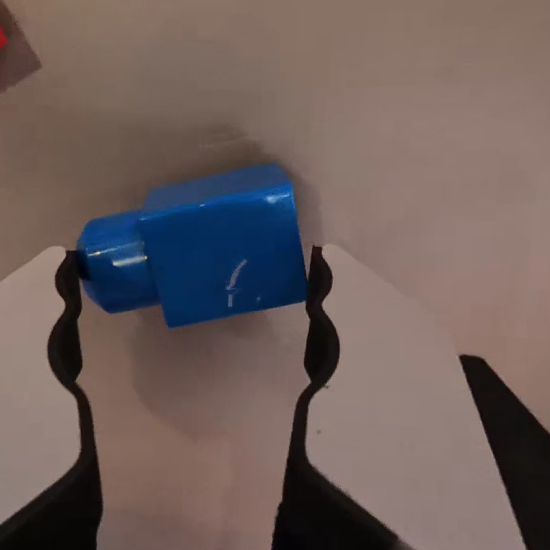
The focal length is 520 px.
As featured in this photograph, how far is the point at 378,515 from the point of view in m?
0.067

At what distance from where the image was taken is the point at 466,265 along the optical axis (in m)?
0.177

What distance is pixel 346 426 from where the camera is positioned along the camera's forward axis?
0.079m

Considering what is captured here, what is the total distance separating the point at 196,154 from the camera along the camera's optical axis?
0.510 feet

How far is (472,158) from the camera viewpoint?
0.163m

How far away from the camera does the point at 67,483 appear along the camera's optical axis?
0.065 meters

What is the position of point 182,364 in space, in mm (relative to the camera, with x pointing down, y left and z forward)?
(32, 35, 185)

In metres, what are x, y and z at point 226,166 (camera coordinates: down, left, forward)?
(-0.033, 0.016, 0.158)

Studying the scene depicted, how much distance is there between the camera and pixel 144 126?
151 millimetres

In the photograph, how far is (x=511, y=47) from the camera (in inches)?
5.95

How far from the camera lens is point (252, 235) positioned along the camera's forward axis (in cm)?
12.7
